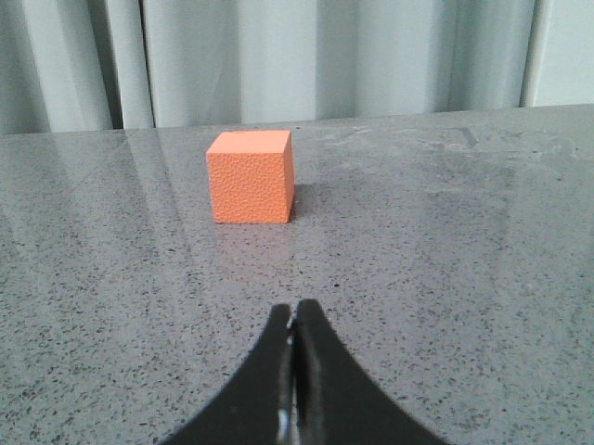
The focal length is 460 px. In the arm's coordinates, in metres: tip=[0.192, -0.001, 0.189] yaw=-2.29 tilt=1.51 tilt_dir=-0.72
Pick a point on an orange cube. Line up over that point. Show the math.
Orange cube: at (251, 176)
Spot straight below the gripper: below the picture
Offset right in the picture ~ -0.039 m
Offset up in the picture ~ 0.236 m
Picture right, in the arm's axes = (cos(yaw), sin(yaw)) = (cos(-2.29), sin(-2.29)) = (-0.659, -0.752)
Picture up, in the arm's axes = (-sin(yaw), cos(yaw)) = (0.752, -0.659)
Move = offset right * picture right + offset up * picture up = -0.039 * (-0.659, -0.752) + 0.236 * (0.752, -0.659) = (0.203, -0.126) m
Target = tip + move = (0.192, -0.001) + (0.203, -0.126) = (0.395, -0.127) m
Distance to move = sqrt(0.203**2 + (-0.126)**2) = 0.239 m
Already lined up (within 0.02 m)? 0.239 >= 0.02, so no
